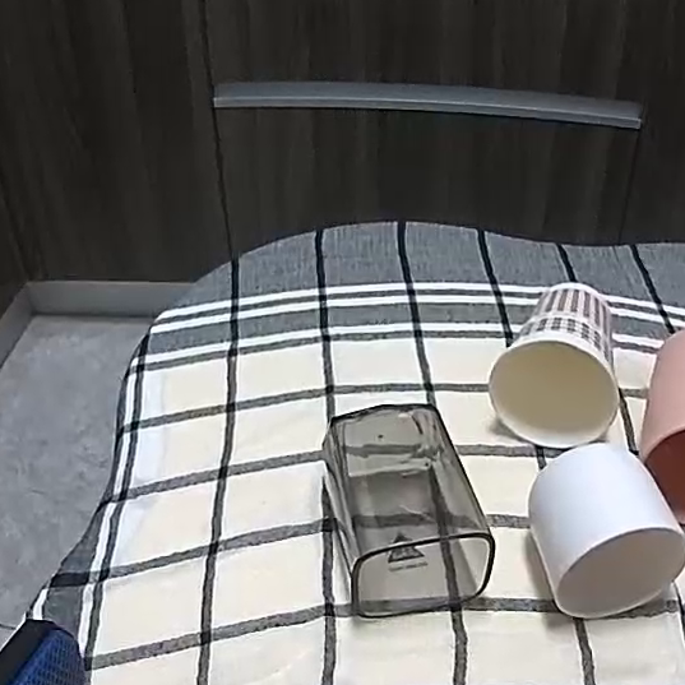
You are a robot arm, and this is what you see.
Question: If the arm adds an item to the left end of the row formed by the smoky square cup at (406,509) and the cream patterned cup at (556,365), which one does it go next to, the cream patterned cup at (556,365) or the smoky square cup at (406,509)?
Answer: The smoky square cup

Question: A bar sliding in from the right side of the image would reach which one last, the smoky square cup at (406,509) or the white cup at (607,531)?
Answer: The smoky square cup

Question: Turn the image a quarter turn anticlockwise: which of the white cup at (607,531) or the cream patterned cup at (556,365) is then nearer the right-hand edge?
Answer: The white cup

